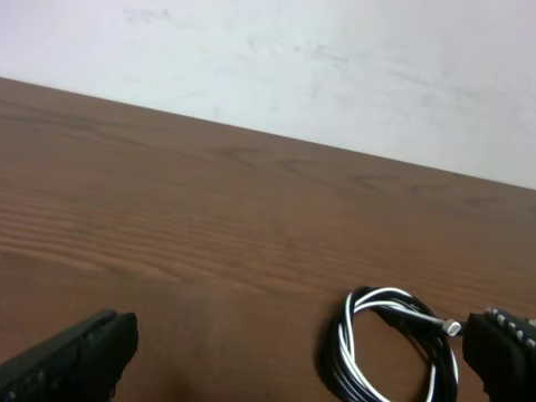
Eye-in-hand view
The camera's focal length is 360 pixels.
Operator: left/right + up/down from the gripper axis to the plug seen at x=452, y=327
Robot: 12.3 cm right, 15.2 cm down
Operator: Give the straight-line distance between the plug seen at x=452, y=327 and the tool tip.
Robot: roughly 24.7 cm
